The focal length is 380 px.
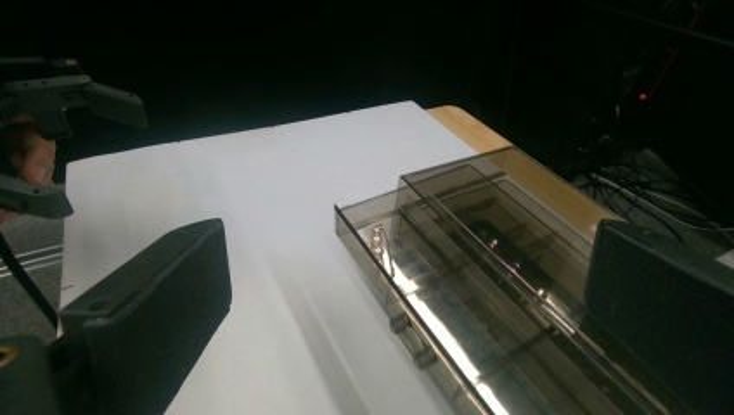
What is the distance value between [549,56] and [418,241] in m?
1.441

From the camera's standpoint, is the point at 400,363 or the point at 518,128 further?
the point at 518,128

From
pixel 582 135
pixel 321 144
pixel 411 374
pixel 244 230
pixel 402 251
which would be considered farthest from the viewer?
pixel 582 135

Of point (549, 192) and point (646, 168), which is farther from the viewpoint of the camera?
point (646, 168)

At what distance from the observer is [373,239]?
0.313 meters

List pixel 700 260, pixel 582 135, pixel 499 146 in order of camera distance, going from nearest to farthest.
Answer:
pixel 700 260, pixel 499 146, pixel 582 135

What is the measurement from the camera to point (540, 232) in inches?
12.64

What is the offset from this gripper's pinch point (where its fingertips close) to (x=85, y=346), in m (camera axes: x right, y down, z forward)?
(-0.048, 0.013, -0.060)

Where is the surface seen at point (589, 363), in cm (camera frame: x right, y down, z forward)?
(13.3, 9.4, 22.3)

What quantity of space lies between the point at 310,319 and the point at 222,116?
706mm

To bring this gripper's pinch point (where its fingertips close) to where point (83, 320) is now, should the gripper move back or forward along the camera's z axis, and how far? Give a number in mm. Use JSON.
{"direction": "back", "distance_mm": 60}

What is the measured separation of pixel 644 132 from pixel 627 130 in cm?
8.3

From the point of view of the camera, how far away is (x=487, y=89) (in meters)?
1.451

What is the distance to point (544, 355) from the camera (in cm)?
23.0

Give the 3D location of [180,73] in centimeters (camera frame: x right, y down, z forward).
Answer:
(-39.5, -28.5, 79.6)

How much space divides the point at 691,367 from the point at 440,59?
1273 millimetres

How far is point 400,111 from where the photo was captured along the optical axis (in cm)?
62.7

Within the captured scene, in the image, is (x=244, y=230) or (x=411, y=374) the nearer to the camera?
(x=411, y=374)

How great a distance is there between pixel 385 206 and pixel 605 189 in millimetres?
1659

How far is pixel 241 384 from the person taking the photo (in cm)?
27.3

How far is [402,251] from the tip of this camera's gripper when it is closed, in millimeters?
208

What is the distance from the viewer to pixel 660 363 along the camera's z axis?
0.072m

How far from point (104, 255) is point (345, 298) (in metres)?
0.230

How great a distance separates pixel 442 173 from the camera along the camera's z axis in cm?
32.0

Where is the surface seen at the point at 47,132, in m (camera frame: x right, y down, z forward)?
(-0.243, -0.057, 0.284)

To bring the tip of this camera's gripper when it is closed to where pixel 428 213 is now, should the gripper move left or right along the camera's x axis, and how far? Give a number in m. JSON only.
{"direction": "right", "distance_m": 0.039}

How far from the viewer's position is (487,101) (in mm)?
1492
